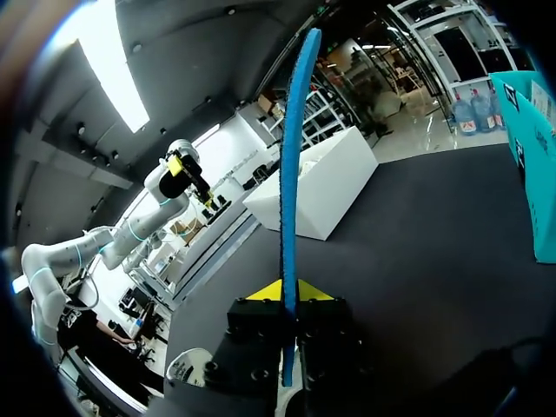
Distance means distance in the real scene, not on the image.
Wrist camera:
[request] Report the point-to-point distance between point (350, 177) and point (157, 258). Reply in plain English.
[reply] I get 455.3cm.
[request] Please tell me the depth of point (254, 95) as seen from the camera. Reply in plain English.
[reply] 417.9cm from the camera.
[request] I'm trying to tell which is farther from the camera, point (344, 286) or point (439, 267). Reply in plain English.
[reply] It's point (344, 286).
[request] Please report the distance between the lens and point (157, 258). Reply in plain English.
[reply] 336.8cm, roughly.
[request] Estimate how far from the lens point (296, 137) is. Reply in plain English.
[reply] About 7.0cm from the camera.
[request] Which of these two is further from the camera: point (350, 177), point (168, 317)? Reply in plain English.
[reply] That would be point (168, 317).
